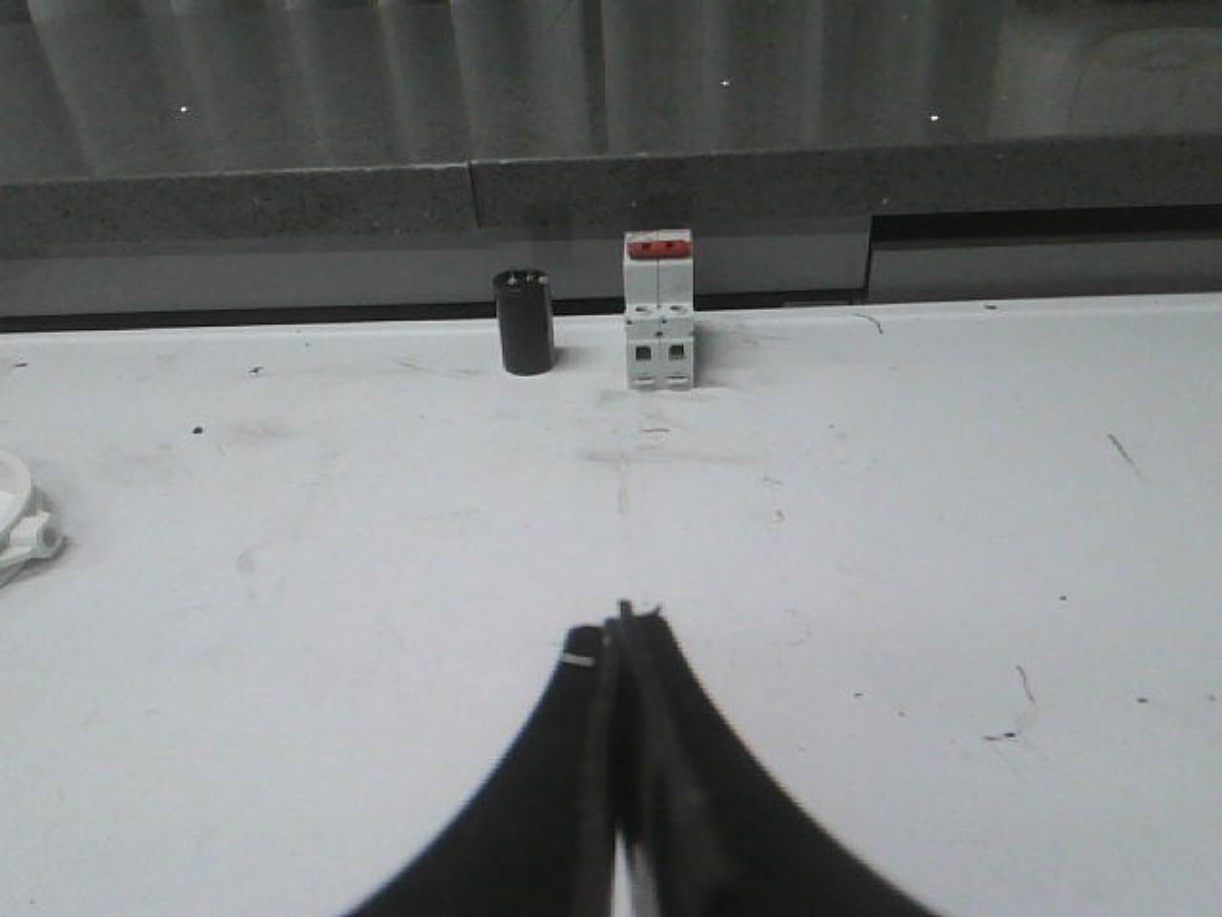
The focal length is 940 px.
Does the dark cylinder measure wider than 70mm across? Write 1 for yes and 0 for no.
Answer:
0
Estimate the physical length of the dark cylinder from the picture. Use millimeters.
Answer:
Approx. 57mm.
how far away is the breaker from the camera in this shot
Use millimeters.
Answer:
Approx. 473mm.
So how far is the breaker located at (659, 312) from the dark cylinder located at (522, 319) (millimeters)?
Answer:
Approx. 78mm.
